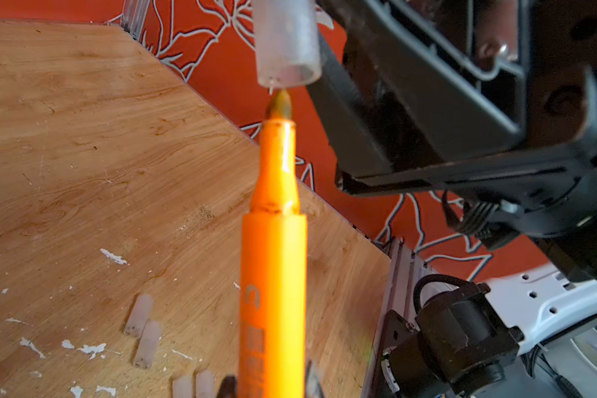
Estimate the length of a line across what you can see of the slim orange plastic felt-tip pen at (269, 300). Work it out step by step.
Physical size: about 1.4 cm
Edge pixels: (240, 300), (305, 302)
Size in pixels = sqrt((305 - 240)^2 + (302 - 300)^2) = 65 px
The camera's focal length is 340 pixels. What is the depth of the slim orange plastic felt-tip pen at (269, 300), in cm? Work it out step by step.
Distance = focal length * physical size / size in pixels = 340 * 1.4 / 65 = 7.3 cm
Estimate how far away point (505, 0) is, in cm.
9.7
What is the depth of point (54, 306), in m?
0.284
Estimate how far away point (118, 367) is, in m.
0.277
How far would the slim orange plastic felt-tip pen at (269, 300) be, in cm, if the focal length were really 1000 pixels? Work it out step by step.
Distance = focal length * physical size / size in pixels = 1000 * 1.4 / 65 = 21.5 cm
